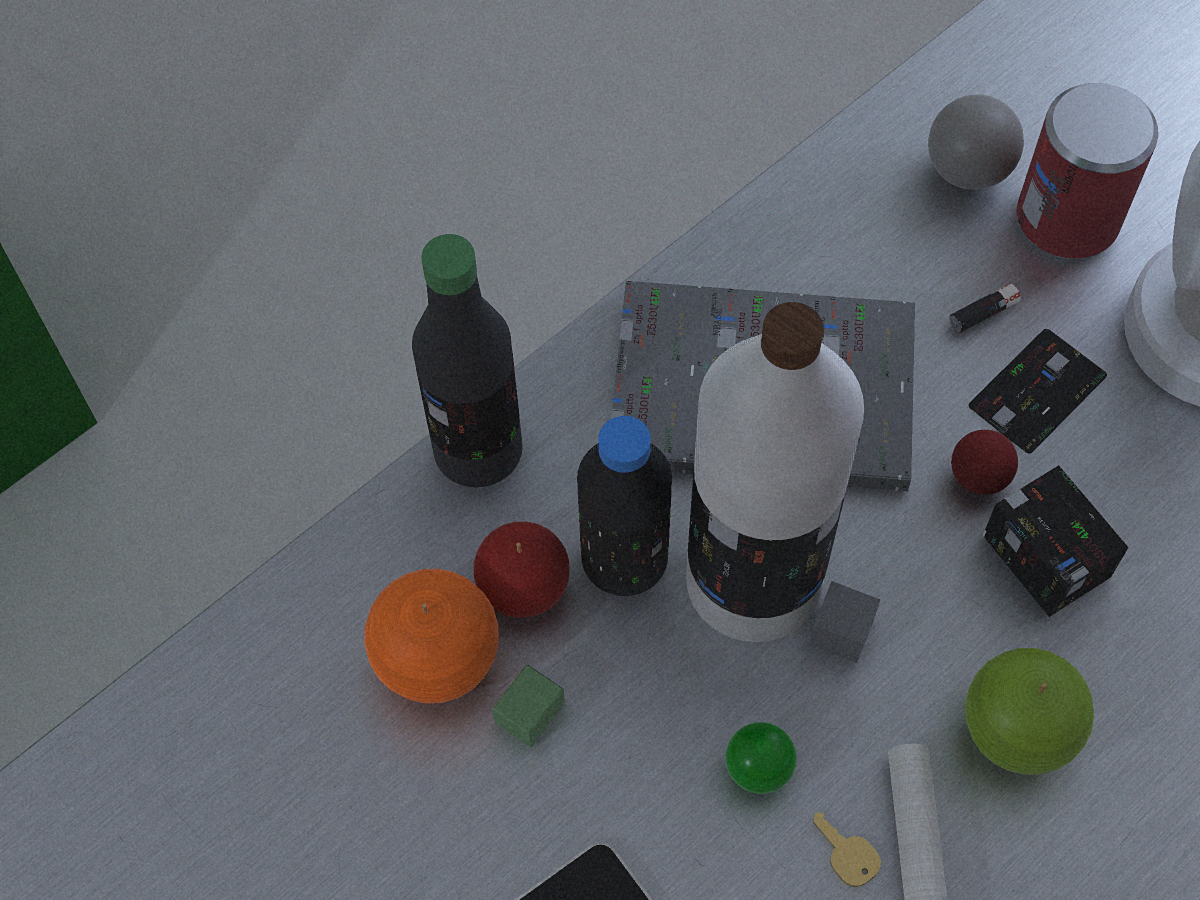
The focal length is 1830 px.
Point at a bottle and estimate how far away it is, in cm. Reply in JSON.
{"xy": [770, 476], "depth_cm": 95.4}
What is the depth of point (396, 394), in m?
2.323
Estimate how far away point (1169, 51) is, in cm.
137.4
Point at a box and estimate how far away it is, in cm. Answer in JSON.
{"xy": [1054, 540], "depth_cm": 113.7}
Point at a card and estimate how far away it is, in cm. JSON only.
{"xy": [1037, 390], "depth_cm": 124.0}
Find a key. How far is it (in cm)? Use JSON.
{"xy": [849, 855], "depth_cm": 109.2}
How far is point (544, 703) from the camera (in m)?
1.114
